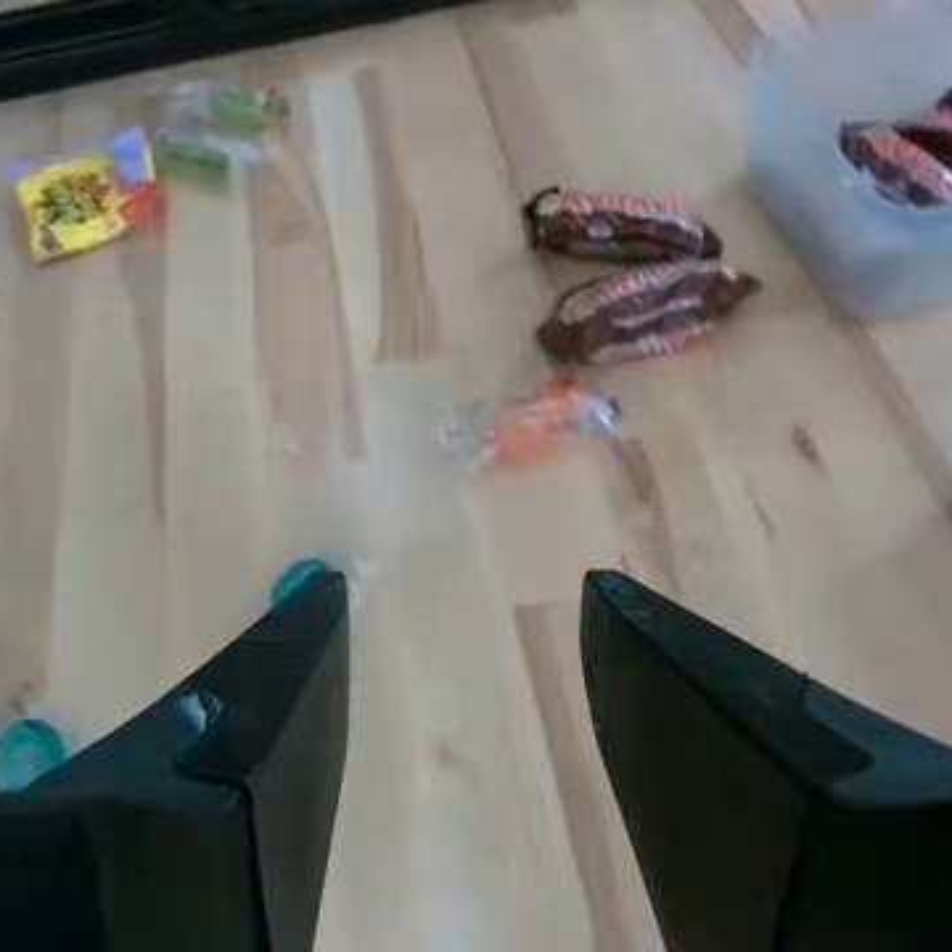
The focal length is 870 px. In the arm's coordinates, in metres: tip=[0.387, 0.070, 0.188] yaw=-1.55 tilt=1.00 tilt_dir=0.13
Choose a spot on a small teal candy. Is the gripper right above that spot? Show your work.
Small teal candy: at (30, 752)
Going straight down, the gripper lands at: (549, 900)
Error right in the picture: about -0.173 m
Error up in the picture: about 0.047 m
Picture right, in the arm's axes = (cos(yaw), sin(yaw)) = (cos(-1.55), sin(-1.55)) = (0.021, -1.000)
Picture up, in the arm's axes = (-sin(yaw), cos(yaw)) = (1.000, 0.021)
Move = error right * picture right + error up * picture up = -0.173 * (0.021, -1.000) + 0.047 * (1.000, 0.021) = (0.043, 0.174) m
New position = tip + move = (0.387, 0.070) + (0.043, 0.174) = (0.430, 0.244) m
Distance to move = sqrt(0.043^2 + 0.174^2) = 0.179 m
Lined up (within 0.02 m)? 0.179 >= 0.02, so no
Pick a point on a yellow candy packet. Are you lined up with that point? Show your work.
Yellow candy packet: at (88, 194)
Going straight down, the gripper lands at: (549, 900)
Error right in the picture: about -0.221 m
Error up in the picture: about 0.356 m
Picture right, in the arm's axes = (cos(yaw), sin(yaw)) = (cos(-1.55), sin(-1.55)) = (0.021, -1.000)
Picture up, in the arm's axes = (-sin(yaw), cos(yaw)) = (1.000, 0.021)
Move = error right * picture right + error up * picture up = -0.221 * (0.021, -1.000) + 0.356 * (1.000, 0.021) = (0.351, 0.228) m
New position = tip + move = (0.387, 0.070) + (0.351, 0.228) = (0.738, 0.298) m
Distance to move = sqrt(0.351^2 + 0.228^2) = 0.419 m
Lined up (within 0.02 m)? 0.419 >= 0.02, so no
